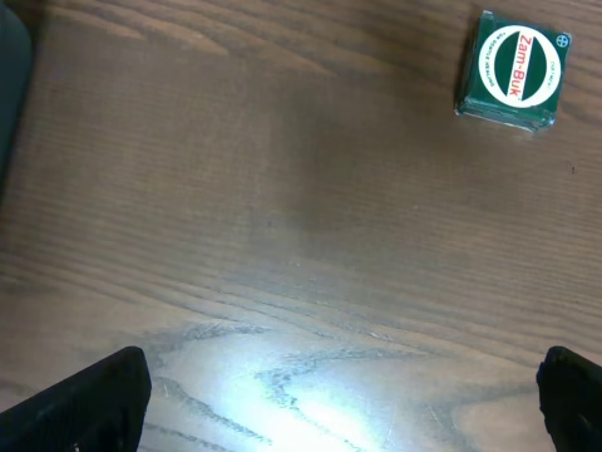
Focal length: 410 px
Give the 3D distance separating the spot at 365,399 and the spot at 394,427. Give it in centimetres.
Answer:
About 2.7 centimetres.
For this image, determine the depth of the spot at 541,44. Give it in centimetres.
Answer:
About 25.4 centimetres.
If you stretched a string from the spot at 212,378 straight to the spot at 297,345, how long would it be? Give it in centimetres.
Answer:
It comes to 6.1 centimetres.
What's the range from the camera to the spot at 394,427? Give it in centimetres.
Answer:
26.9 centimetres.
Straight-line distance, the spot at 526,427 to the spot at 306,358? Give it in centimetres.
Answer:
Just about 15.7 centimetres.
How far into the scene is the spot at 526,427, counting from the camera? Give it in centimetres.
Answer:
Roughly 26.2 centimetres.
